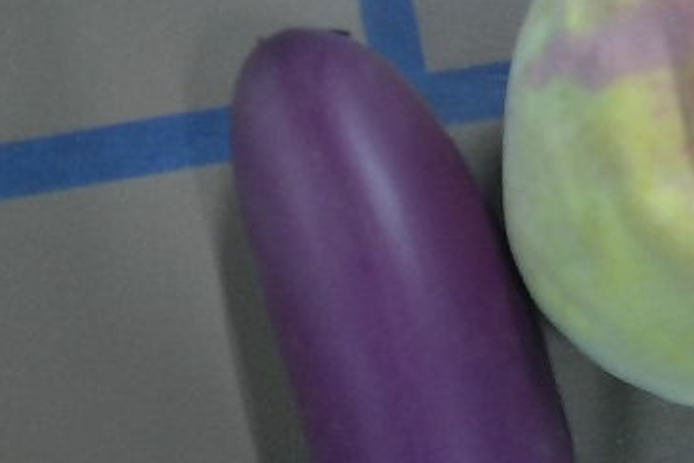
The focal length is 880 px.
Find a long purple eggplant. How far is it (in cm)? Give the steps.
Pixel: (416, 365)
Edge pixels: (307, 436), (552, 379)
Size in pixels = sqrt((552 - 307)^2 + (436 - 379)^2) = 252 px
Physical size ≈ 3.9 cm
Distance = focal length * physical size / size in pixels = 880 * 3.9 / 252 = 13.6 cm
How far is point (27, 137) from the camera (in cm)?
15.8
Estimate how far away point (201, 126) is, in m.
0.16
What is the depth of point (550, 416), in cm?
13.3
